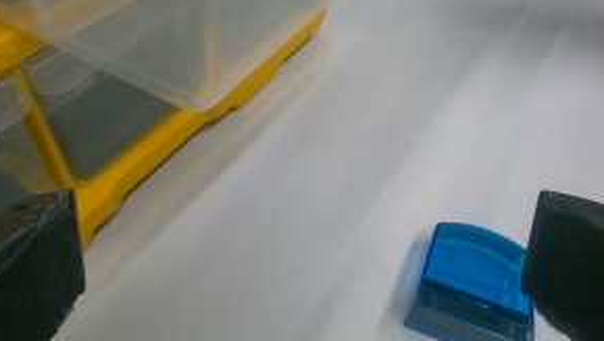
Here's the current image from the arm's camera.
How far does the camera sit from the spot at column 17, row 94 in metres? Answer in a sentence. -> The estimated depth of the spot at column 17, row 94 from the camera is 0.167 metres.
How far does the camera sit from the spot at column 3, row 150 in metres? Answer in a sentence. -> The estimated depth of the spot at column 3, row 150 from the camera is 0.181 metres.
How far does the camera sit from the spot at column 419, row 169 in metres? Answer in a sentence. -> The estimated depth of the spot at column 419, row 169 from the camera is 0.295 metres.
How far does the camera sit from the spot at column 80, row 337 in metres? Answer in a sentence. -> The estimated depth of the spot at column 80, row 337 from the camera is 0.205 metres.
